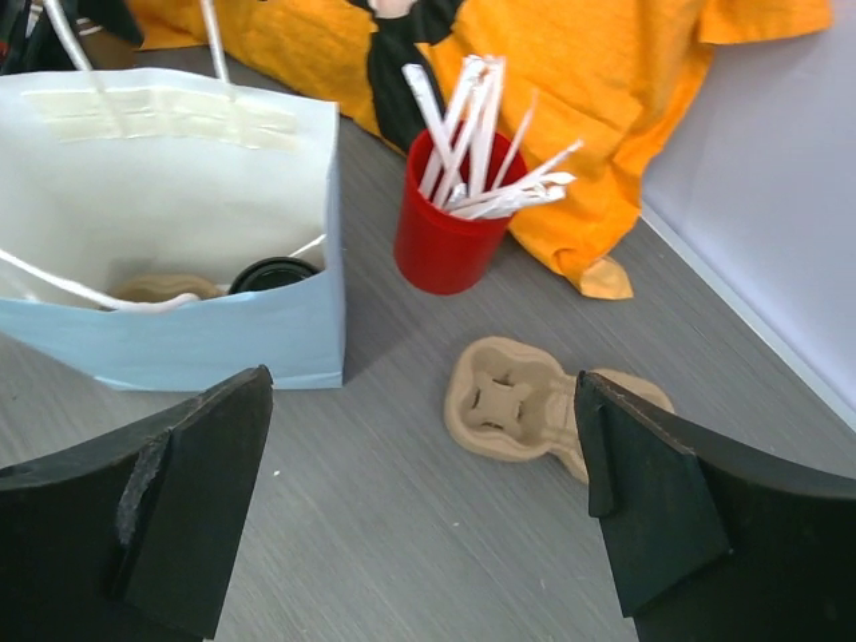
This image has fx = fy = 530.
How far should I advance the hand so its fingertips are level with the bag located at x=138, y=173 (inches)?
9.4 inches forward.

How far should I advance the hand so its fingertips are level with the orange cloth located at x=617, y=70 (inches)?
15.2 inches forward.

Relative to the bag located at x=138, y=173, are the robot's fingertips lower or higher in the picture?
The robot's fingertips are lower in the picture.

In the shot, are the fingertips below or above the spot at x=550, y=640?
In the shot, the fingertips are above the spot at x=550, y=640.

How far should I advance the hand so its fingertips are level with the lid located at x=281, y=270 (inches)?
8.3 inches forward.

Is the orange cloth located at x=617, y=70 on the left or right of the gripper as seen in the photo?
Right for the orange cloth located at x=617, y=70.

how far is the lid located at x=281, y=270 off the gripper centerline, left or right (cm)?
Around 11.5 centimeters to the left.

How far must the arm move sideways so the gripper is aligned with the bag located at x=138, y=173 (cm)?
Around 20.9 centimeters to the left.

